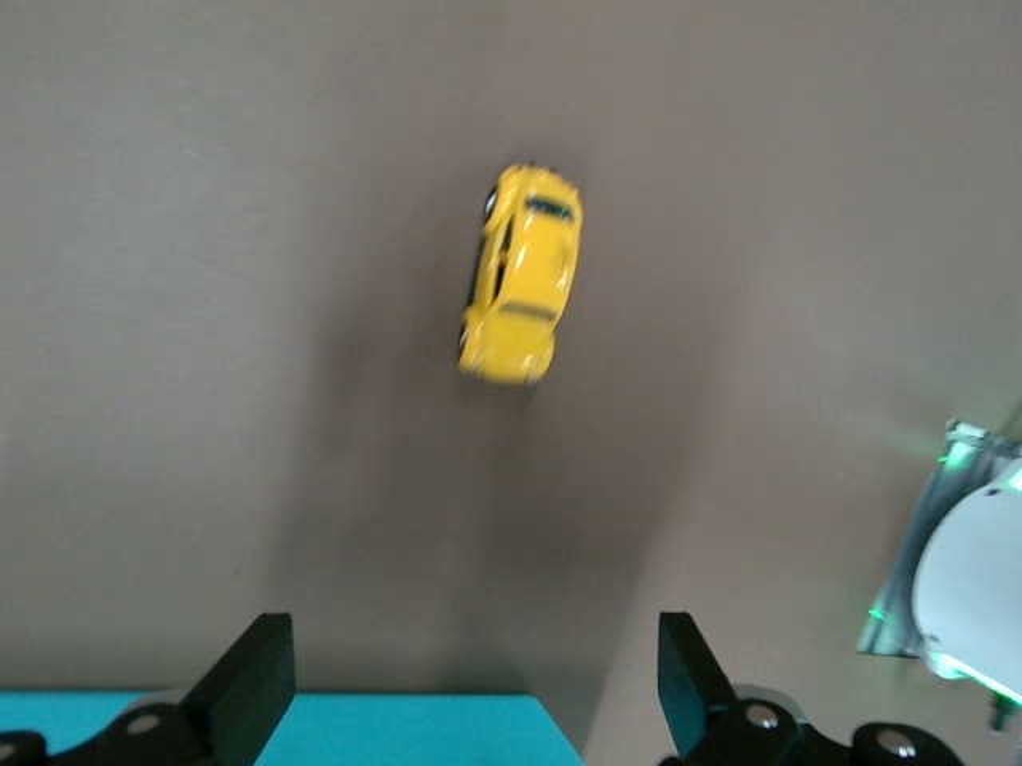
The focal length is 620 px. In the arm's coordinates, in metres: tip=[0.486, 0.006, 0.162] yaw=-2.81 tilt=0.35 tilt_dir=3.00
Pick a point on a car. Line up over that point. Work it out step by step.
Car: pixel (521, 273)
Going straight down, the gripper lands at: (393, 436)
Error right in the image ≈ 0.059 m
Error up in the image ≈ 0.082 m
Image right, in the arm's axes = (cos(yaw), sin(yaw)) = (cos(-2.81), sin(-2.81)) = (-0.946, -0.326)
Image up, in the arm's axes = (-sin(yaw), cos(yaw)) = (0.326, -0.946)
Move = error right * image right + error up * image up = 0.059 * (-0.946, -0.326) + 0.082 * (0.326, -0.946) = (-0.029, -0.097) m
Goal = tip + move = (0.486, 0.006) + (-0.029, -0.097) = (0.457, -0.091) m
Length of the move = sqrt((-0.029)^2 + (-0.097)^2) = 0.101 m
Lined up to begin with (within 0.02 m)? 0.101 >= 0.02, so no
